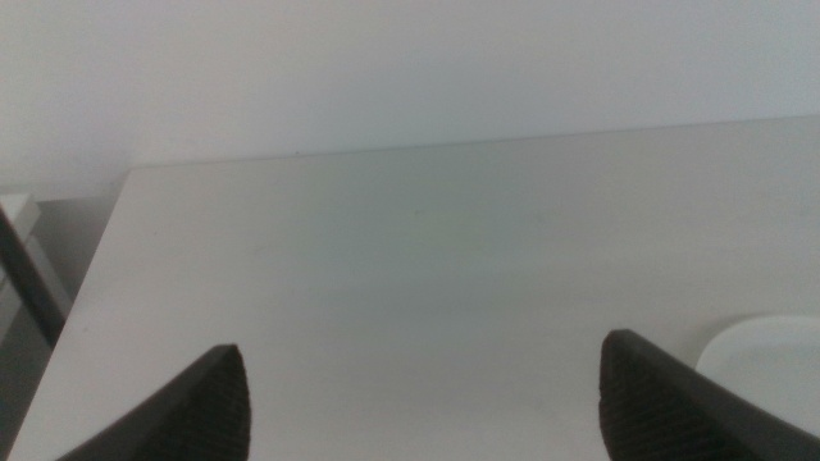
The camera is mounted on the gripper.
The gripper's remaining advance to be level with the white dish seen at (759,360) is 10.1 inches.
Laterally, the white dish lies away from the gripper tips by 9.7 inches to the right.
